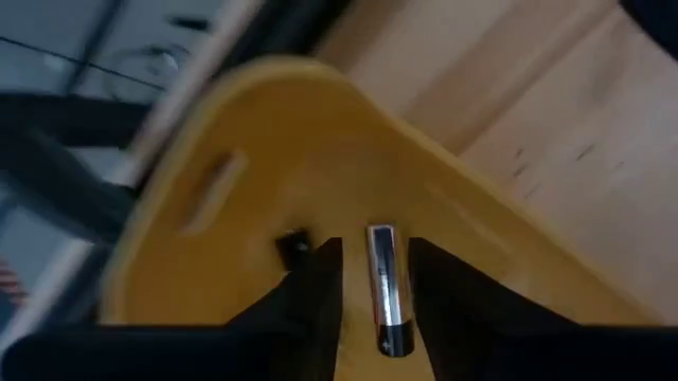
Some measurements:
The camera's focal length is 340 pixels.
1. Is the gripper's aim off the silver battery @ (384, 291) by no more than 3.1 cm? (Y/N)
Y
